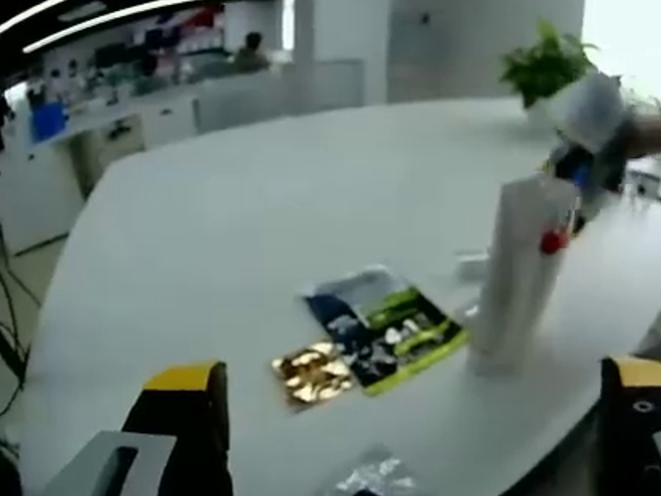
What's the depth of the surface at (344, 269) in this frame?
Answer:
approximately 425 millimetres
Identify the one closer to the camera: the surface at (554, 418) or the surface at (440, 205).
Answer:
the surface at (554, 418)
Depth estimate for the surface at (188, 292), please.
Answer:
approximately 409 millimetres
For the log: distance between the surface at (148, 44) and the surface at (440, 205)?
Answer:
approximately 5176 millimetres
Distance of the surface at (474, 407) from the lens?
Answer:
approximately 248 millimetres
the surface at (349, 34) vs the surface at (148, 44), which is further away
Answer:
the surface at (148, 44)
